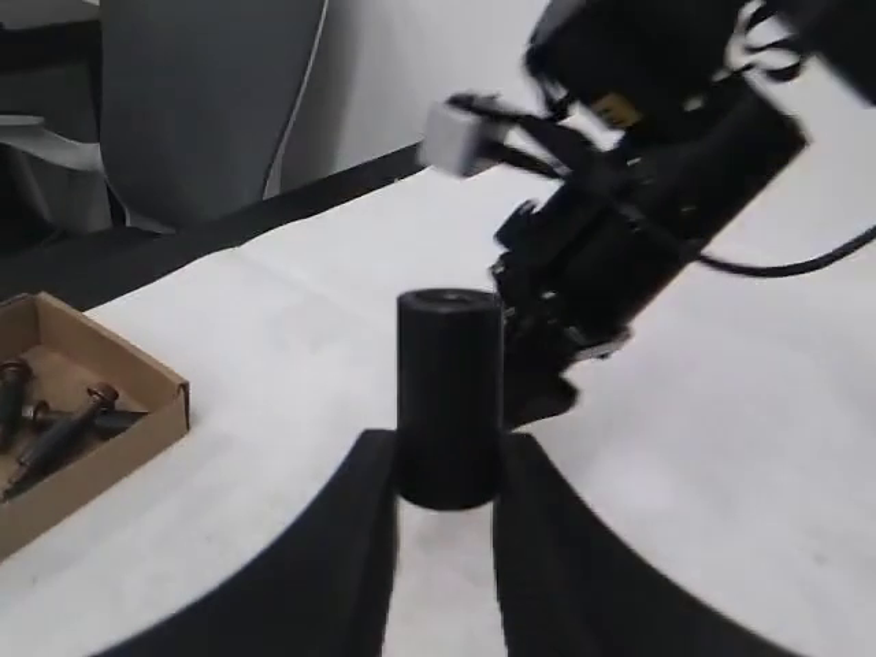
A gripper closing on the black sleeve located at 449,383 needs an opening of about 1.9cm.
